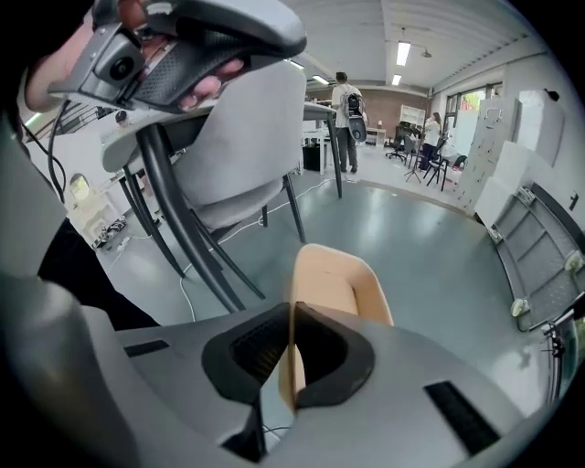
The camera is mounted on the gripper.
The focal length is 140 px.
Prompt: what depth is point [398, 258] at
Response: 69.2 cm.

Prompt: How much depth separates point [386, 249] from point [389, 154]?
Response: 250.3 cm.

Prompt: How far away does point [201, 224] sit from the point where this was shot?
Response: 34.8 cm.

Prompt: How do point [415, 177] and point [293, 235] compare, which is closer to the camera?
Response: Point [293, 235].

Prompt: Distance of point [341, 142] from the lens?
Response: 206.1 cm.

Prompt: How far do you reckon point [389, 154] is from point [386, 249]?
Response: 420.9 cm.

